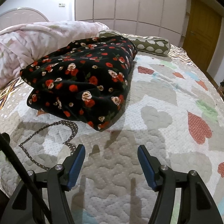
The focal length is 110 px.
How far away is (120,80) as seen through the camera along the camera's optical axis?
0.166m

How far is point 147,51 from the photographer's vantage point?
1.614ft

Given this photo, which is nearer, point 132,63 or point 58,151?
point 58,151

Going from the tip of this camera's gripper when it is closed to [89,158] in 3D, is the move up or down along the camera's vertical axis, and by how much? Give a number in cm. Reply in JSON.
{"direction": "down", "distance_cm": 2.2}

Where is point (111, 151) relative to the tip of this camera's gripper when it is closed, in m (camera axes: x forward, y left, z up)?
(0.023, 0.001, -0.014)

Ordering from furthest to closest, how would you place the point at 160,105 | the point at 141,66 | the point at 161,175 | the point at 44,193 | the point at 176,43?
1. the point at 176,43
2. the point at 141,66
3. the point at 160,105
4. the point at 44,193
5. the point at 161,175

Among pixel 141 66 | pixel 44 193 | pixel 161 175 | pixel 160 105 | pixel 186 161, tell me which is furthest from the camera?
pixel 141 66

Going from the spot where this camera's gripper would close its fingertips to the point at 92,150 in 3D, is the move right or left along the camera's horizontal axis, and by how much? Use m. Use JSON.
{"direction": "left", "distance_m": 0.029}

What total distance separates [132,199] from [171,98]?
0.246 m

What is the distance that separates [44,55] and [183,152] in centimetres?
68.1

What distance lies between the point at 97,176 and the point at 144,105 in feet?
0.544

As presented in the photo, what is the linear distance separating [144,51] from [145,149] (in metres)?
0.577

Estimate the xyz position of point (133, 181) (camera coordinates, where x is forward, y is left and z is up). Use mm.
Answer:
(120, -29, -94)

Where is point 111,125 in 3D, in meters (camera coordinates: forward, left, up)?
(0.180, 0.001, -0.024)

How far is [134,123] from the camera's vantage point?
0.185m

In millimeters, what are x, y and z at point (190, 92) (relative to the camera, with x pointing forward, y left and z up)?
(281, -265, 72)

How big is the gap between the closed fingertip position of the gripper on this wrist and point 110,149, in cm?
2.7

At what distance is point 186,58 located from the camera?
66.3cm

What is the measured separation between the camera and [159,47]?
45.9cm

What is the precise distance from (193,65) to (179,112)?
0.683m

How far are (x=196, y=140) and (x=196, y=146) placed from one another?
0.016 m

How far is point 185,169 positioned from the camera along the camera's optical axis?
0.126 metres

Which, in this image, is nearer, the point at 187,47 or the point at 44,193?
the point at 44,193

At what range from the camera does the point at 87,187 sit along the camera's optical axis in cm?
11.1

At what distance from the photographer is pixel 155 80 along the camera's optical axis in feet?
0.980

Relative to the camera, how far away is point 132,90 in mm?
252
